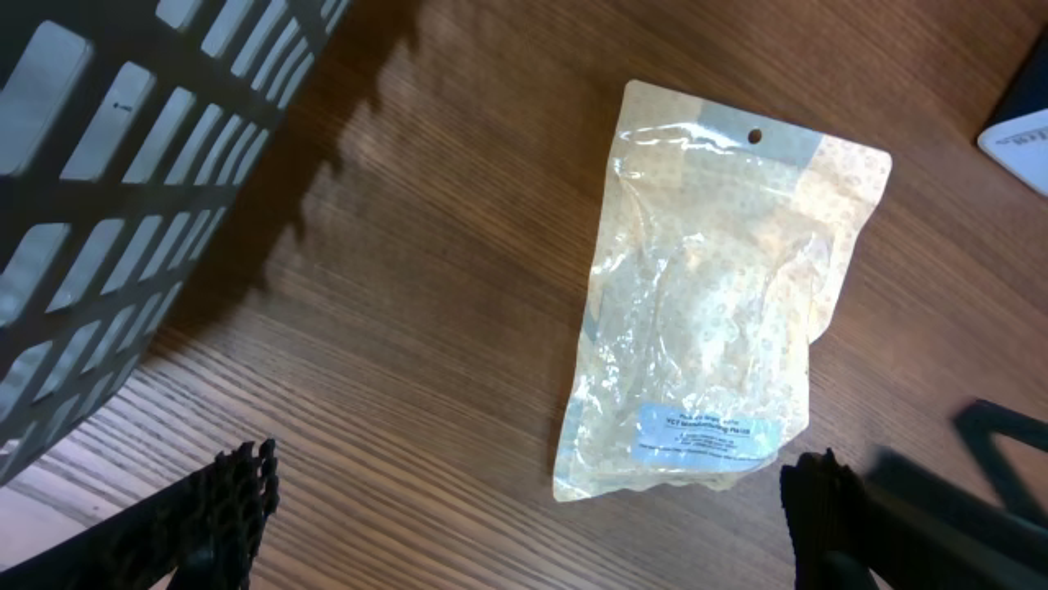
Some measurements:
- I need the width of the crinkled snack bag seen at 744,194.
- 12cm
